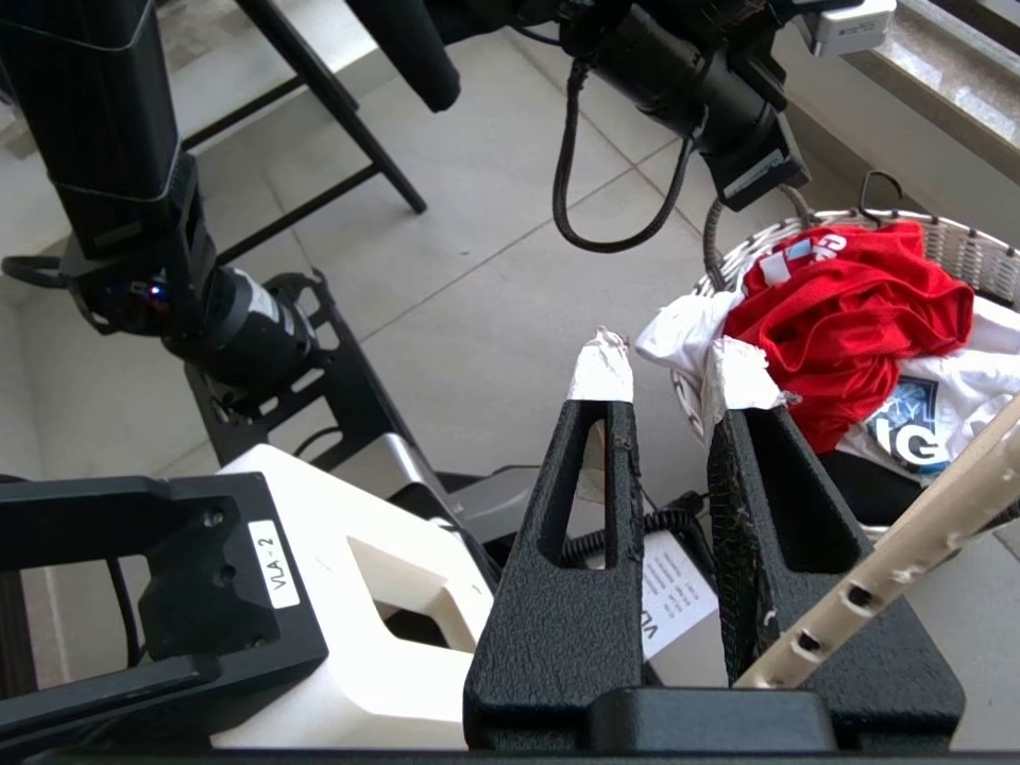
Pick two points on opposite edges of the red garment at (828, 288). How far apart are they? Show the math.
Real size ≈ 15.2 cm
Edges: (789, 239), (898, 376)
Size in the image = sqrt((898 - 789)^2 + (376 - 239)^2) = 175 px
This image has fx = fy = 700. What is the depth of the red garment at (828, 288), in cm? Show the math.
Depth = focal length * real size / size in the image = 700 * 15.2 / 175 = 60.8 cm
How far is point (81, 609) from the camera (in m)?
1.18
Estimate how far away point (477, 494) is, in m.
0.79
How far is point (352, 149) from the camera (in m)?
1.47
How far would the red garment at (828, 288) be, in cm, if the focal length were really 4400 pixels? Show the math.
Depth = focal length * real size / size in the image = 4400 * 15.2 / 175 = 382.2 cm
